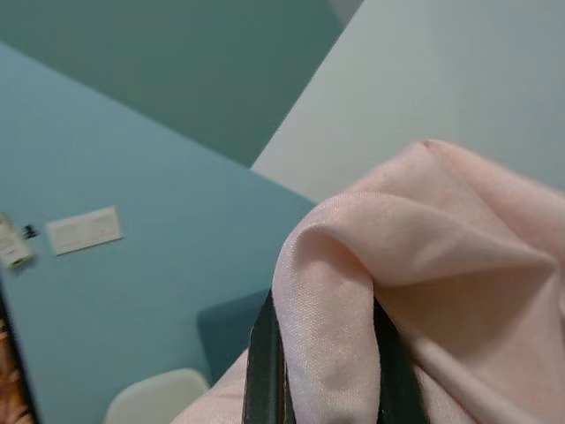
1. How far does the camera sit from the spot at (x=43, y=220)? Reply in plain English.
Close to 0.857m.
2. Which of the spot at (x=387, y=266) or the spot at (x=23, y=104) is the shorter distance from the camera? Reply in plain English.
Looks like the spot at (x=387, y=266).
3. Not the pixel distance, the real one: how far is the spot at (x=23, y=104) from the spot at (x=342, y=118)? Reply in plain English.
It comes to 0.792m.
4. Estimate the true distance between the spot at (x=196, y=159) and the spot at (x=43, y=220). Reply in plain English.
Around 0.391m, point to point.
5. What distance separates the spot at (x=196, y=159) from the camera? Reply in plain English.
It's 0.930m away.
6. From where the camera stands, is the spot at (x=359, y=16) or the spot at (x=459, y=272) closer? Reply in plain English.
Pretty sure it's the spot at (x=459, y=272).
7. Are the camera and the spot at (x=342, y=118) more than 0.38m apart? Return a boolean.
True
